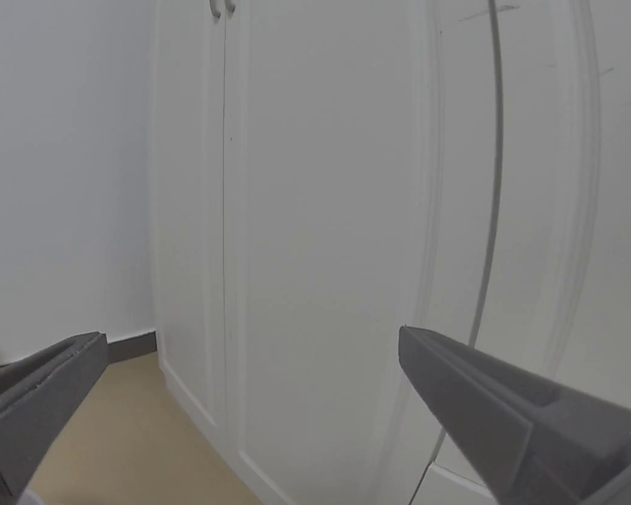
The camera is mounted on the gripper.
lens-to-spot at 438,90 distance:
0.25 m
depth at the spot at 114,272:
0.94 m
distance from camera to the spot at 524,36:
0.19 m
